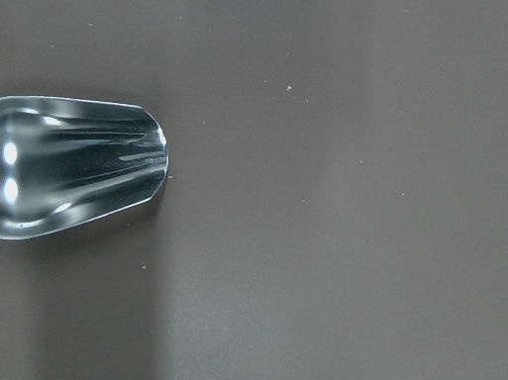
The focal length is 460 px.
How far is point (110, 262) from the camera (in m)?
0.35
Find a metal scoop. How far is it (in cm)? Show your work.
Pixel: (55, 166)
Edges: (52, 97), (52, 233)
Span in pixels = 233 - 97 = 136 px
Actual span: about 9.7 cm
Distance = focal length * actual span / span in pixels = 460 * 9.7 / 136 = 32.8 cm
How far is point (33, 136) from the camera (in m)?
0.33
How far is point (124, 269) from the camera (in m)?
0.35
